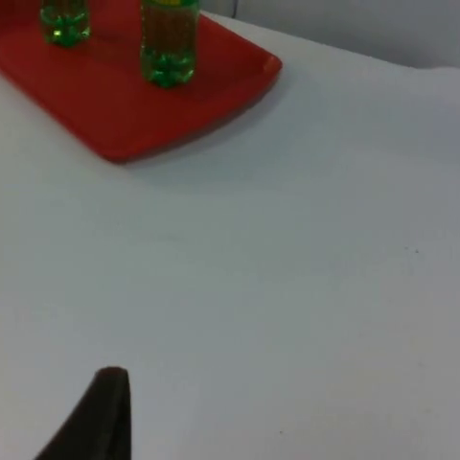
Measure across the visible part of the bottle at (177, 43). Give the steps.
Actual size ≈ 5.8 cm
Edges: (142, 43), (196, 44)
Size in the image = √((196 - 142)² + (44 - 43)²) = 54 px
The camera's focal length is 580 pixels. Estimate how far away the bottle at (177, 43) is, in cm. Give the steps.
Depth = focal length × actual size / size in the image = 580 × 5.8 / 54 = 62.3 cm
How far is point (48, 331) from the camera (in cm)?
45.7
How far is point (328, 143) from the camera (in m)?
0.602
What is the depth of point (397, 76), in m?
0.676
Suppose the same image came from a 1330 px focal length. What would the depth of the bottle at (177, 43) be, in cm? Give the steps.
Depth = focal length × actual size / size in the image = 1330 × 5.8 / 54 = 142.9 cm
